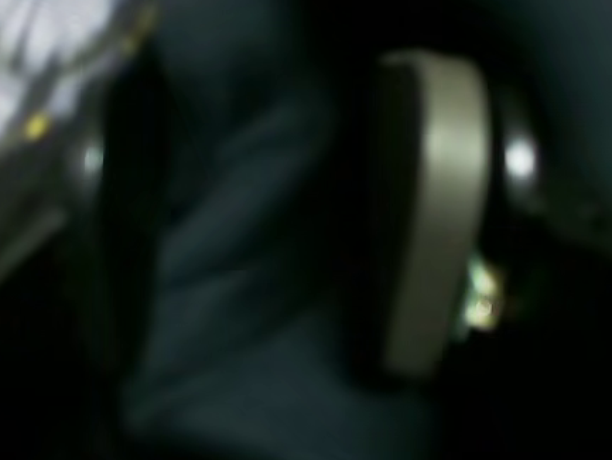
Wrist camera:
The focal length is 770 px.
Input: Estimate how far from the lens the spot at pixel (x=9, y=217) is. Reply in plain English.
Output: The z-distance from the camera to the spot at pixel (x=9, y=217) is 8.5cm.
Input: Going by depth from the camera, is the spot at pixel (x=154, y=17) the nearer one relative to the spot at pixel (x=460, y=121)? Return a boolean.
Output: false
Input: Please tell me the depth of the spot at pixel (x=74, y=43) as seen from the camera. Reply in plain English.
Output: From the lens, the spot at pixel (x=74, y=43) is about 13.8cm away.
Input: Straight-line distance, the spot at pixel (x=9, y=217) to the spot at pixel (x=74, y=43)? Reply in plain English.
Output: The real-world distance between the spot at pixel (x=9, y=217) and the spot at pixel (x=74, y=43) is approximately 6.4cm.
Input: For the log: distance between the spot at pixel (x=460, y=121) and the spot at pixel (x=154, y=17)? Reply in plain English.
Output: From the spot at pixel (x=460, y=121) to the spot at pixel (x=154, y=17) it is 6.6cm.
